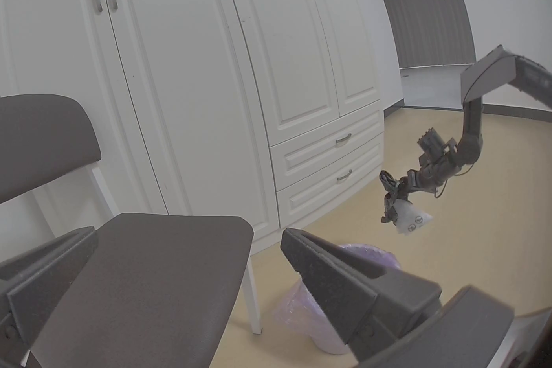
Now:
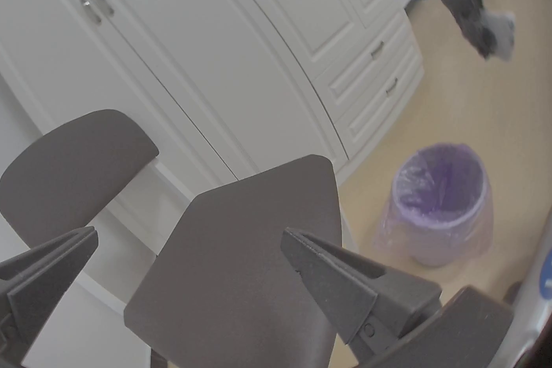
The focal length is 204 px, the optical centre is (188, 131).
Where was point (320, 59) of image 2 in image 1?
[286, 130]
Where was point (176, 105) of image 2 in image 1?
[136, 120]
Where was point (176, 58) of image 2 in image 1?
[154, 77]
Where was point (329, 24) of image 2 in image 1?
[307, 102]
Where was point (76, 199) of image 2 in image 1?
[3, 173]
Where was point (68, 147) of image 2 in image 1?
[15, 119]
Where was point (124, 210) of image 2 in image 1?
[47, 200]
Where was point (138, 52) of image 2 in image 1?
[121, 56]
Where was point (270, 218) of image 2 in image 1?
[176, 264]
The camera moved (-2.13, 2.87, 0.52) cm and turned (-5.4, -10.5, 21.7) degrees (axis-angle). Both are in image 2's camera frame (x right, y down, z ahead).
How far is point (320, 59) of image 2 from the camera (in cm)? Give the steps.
In image 1: (286, 130)
Lens distortion: too large to triangulate
Depth ≈ 61.2 cm
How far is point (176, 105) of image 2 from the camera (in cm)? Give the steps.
In image 1: (136, 120)
Lens distortion: small
With the camera's turn undone = (136, 120) rotated by (5.4, 10.5, -21.7) degrees = (170, 114)
Shift in y = 114 − 105 = 9 px, too small to triangulate
Depth ≈ 59.5 cm
